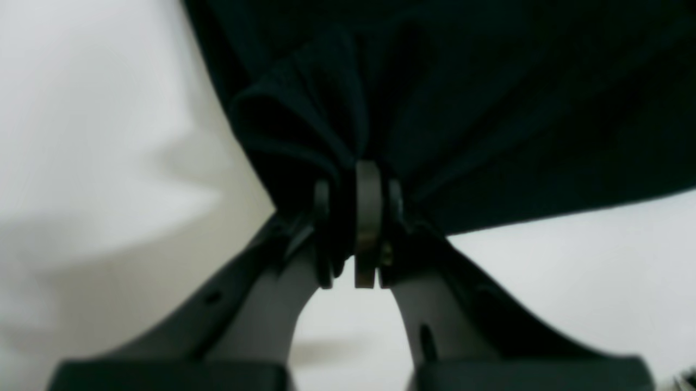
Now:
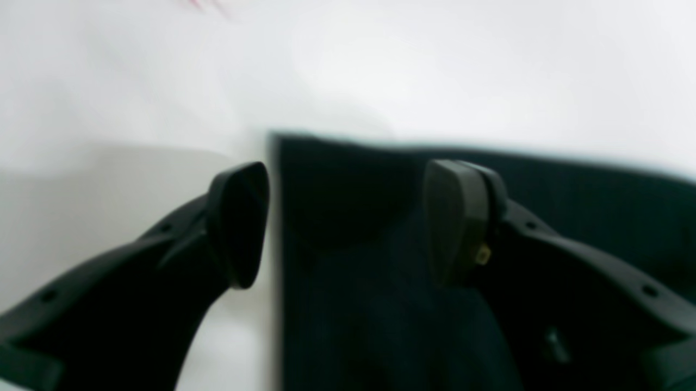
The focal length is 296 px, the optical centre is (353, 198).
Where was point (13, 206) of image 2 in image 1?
out of view
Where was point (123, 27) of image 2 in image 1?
out of view
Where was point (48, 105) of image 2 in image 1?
out of view
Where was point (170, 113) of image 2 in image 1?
out of view
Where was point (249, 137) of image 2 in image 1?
out of view
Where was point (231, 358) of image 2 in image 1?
[115, 39]
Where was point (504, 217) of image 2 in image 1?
on the gripper
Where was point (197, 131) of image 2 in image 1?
out of view
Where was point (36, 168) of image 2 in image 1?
out of view
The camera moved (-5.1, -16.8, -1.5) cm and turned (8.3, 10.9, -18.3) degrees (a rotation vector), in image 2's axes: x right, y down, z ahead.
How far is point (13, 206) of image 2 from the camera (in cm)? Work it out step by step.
Match in image 1: out of view, so can't triangulate
Estimated depth ≈ 14.0 cm
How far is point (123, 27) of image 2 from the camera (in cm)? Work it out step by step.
Match in image 1: out of view, so can't triangulate
Estimated depth ≈ 14.3 cm
